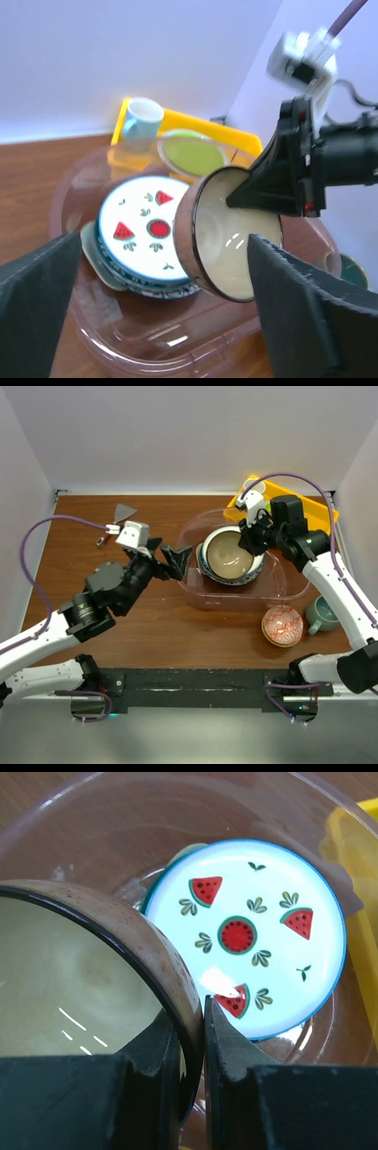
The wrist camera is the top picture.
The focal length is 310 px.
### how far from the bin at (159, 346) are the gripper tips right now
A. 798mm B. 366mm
B.

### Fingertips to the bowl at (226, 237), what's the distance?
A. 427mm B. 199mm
B.

